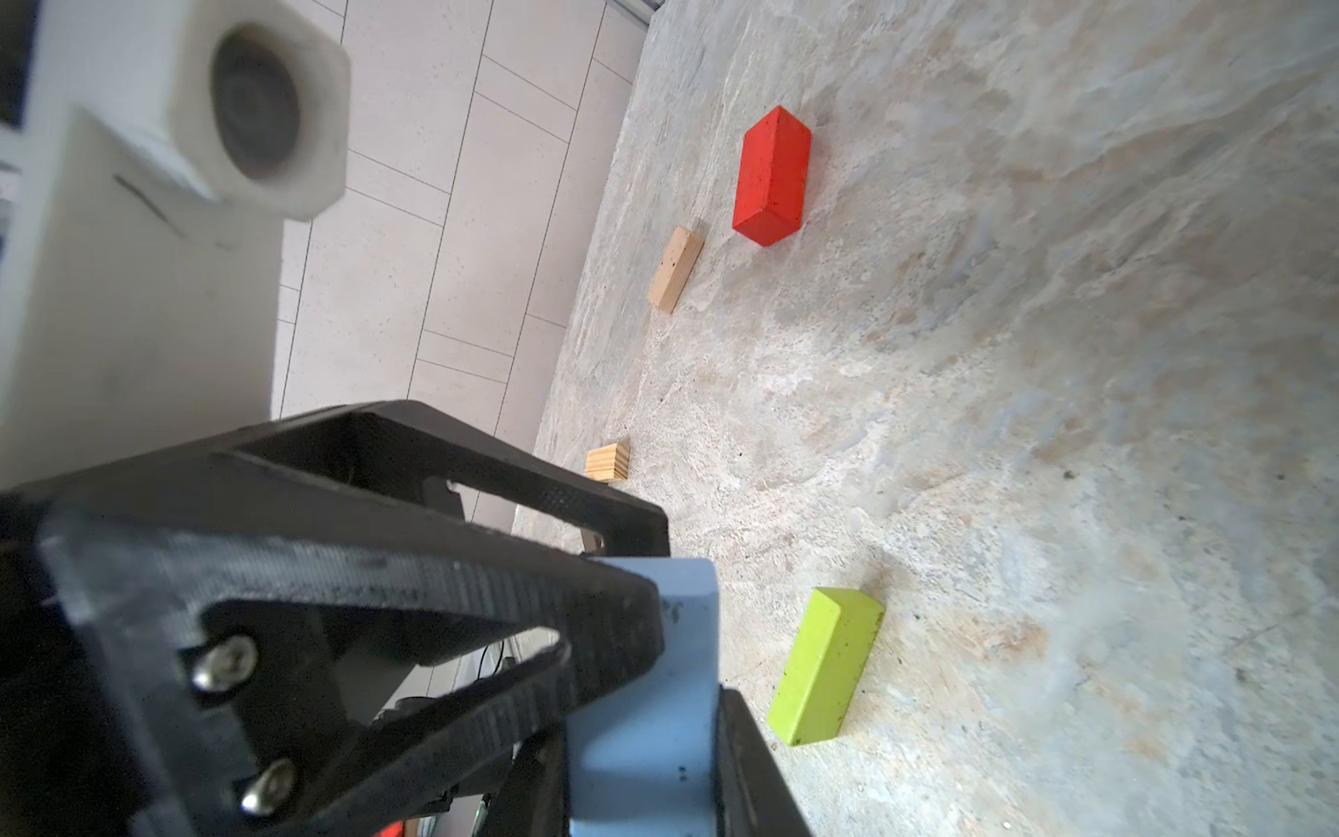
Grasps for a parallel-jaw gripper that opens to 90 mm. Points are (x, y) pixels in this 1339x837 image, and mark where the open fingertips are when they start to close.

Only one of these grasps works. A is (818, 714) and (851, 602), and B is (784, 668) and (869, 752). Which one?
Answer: B

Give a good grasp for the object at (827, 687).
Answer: [[792, 636], [891, 716]]

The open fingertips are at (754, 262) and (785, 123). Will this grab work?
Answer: Yes

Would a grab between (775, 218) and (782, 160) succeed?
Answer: No

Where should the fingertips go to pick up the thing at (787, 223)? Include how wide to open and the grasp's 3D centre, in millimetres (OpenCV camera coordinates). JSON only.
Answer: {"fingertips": [[737, 239], [832, 172]], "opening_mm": 75, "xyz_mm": [83, -138, 288]}

